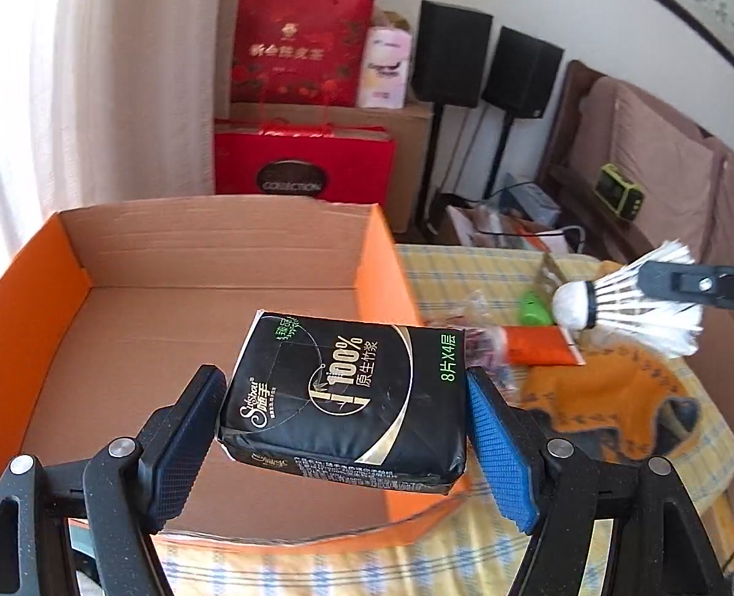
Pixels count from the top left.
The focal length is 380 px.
Give me the depth of point (598, 247).
Answer: 770 mm
Check which of the orange box at pixel (219, 269) and the tissue pack at pixel (343, 395) is farther from the camera.
Answer: The orange box
depth from camera for point (189, 111)
Answer: 367 mm
which one is more distant point (64, 73) or point (560, 206)
Answer: Point (560, 206)
